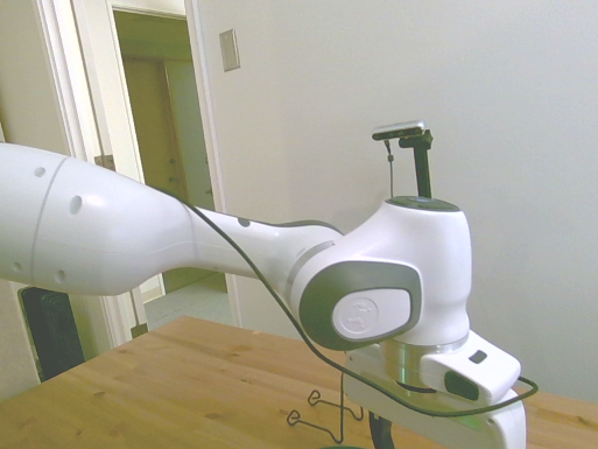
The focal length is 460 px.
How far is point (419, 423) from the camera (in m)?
0.492
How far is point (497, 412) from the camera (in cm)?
41.2
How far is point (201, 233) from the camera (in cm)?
46.4
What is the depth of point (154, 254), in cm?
37.8
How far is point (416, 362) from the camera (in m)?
0.443
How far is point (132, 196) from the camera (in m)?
0.360
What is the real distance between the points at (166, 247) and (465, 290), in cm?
27.5
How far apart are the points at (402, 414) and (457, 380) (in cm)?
10.4
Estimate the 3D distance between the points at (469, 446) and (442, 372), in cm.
8.6
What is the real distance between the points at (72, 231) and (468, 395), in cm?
36.8
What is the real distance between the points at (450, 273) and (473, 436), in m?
0.166
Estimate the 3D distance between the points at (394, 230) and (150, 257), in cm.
21.4
